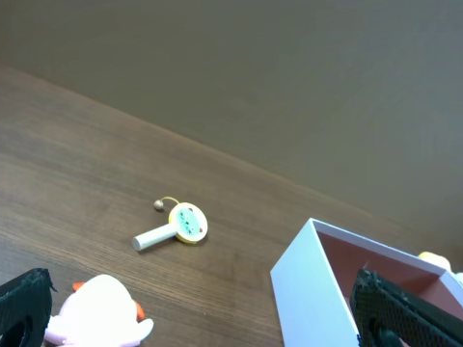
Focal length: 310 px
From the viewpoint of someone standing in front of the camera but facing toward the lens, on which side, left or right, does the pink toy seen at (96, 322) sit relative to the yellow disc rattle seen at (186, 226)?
Right.
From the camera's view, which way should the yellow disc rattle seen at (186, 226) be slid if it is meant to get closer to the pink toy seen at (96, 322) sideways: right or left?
Left.
